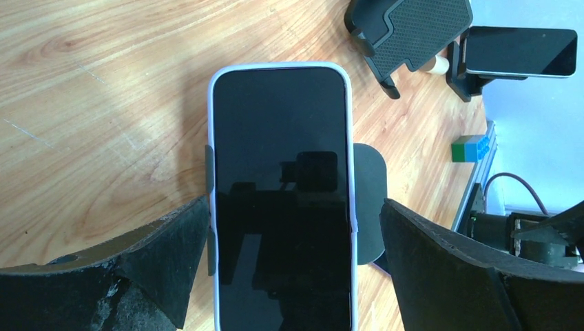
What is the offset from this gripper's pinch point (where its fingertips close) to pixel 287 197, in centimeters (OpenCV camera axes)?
(-0.4, -0.3, 0.1)

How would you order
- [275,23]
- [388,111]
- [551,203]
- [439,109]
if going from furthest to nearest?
[551,203], [439,109], [388,111], [275,23]

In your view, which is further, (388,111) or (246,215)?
(388,111)

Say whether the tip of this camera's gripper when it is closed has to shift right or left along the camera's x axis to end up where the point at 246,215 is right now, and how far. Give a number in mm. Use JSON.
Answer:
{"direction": "left", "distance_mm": 24}

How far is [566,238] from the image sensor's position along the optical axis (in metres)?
0.393

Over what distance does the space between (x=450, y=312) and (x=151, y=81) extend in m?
0.160

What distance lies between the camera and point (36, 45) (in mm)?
119

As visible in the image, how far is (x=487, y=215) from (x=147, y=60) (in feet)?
1.940

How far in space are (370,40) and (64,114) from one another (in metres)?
0.215

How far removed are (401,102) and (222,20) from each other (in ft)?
0.806

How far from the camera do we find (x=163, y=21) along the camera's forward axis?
154 millimetres

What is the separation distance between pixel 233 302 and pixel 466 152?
0.460 metres

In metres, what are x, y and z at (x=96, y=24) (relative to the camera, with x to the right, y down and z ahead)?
(-0.091, -0.065, 0.133)

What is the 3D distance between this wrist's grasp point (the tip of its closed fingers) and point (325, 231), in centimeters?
2.1

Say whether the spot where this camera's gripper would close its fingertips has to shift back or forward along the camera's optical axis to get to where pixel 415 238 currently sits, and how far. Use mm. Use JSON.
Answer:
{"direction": "back", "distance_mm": 42}

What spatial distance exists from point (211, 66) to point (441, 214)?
1.386ft

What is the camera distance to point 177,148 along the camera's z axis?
0.161 metres

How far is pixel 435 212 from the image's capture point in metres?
0.448

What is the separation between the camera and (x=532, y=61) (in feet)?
1.374

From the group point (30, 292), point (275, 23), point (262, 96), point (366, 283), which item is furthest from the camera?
point (366, 283)

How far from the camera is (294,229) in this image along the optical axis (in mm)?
151

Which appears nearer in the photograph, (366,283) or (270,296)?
(270,296)

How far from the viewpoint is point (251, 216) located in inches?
5.93

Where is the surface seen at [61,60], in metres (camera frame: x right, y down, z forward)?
(-0.100, -0.046, 0.124)

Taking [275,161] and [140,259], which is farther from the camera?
[275,161]

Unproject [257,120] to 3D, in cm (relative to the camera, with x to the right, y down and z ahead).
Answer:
(-2.0, -2.4, 14.9)

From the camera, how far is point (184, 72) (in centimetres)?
16.3
